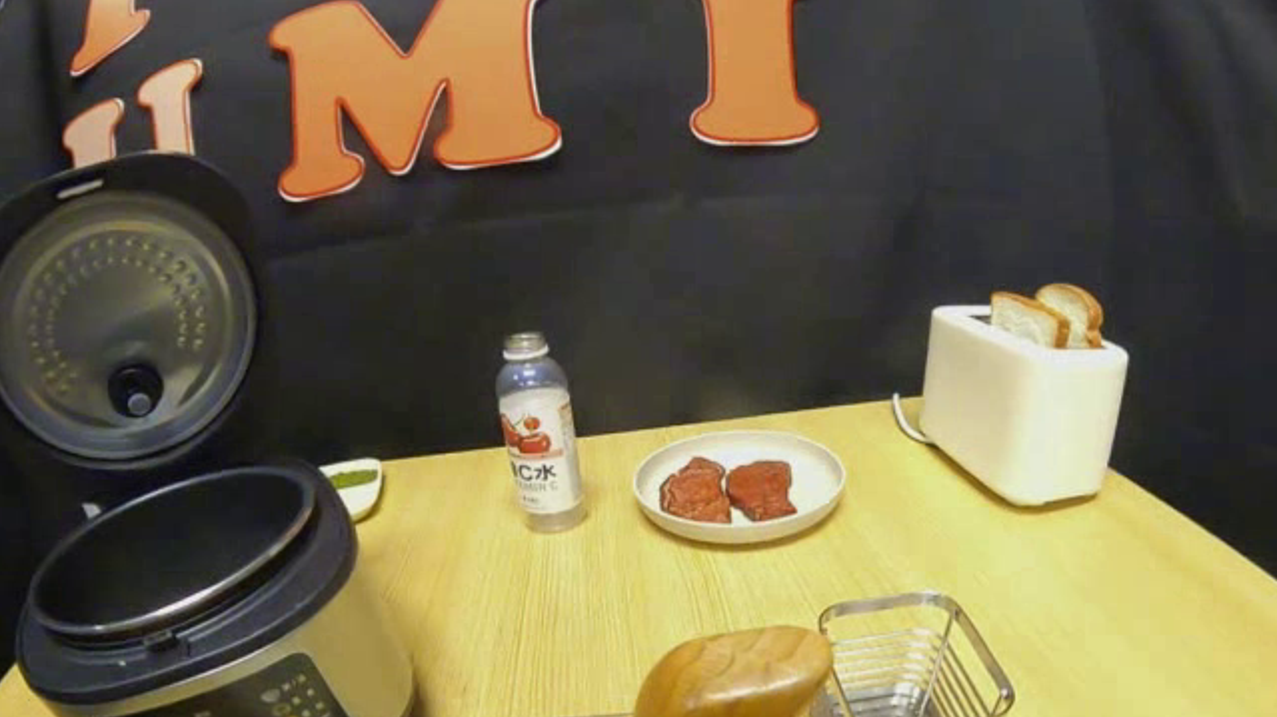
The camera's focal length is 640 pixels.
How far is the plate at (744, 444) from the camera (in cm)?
64.3
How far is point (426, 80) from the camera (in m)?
0.605
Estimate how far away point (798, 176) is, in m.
0.726
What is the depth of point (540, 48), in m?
0.612
